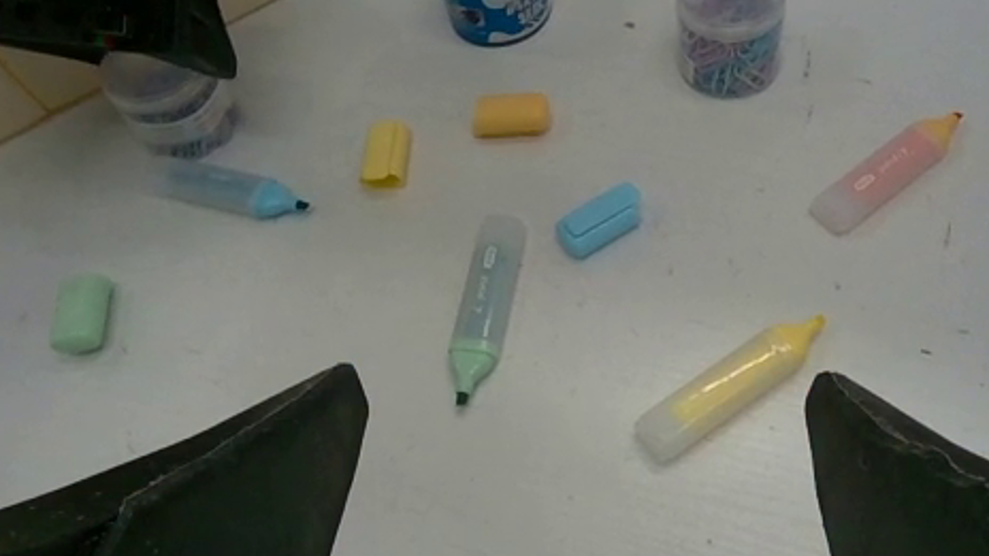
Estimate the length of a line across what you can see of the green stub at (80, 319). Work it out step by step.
Actual size ≈ 4.4 cm
Opposite edges: (75, 355), (88, 273)
Size in the image = √((88 - 75)² + (355 - 273)²) = 83 px
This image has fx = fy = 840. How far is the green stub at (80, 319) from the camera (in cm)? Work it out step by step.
Distance = focal length · actual size / size in the image = 840 · 4.4 / 83 = 44.5 cm
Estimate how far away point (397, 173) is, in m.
0.46
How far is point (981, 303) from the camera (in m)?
0.40
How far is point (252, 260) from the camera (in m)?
0.45
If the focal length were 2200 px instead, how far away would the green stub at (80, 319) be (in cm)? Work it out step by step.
Distance = focal length · actual size / size in the image = 2200 · 4.4 / 83 = 116.6 cm
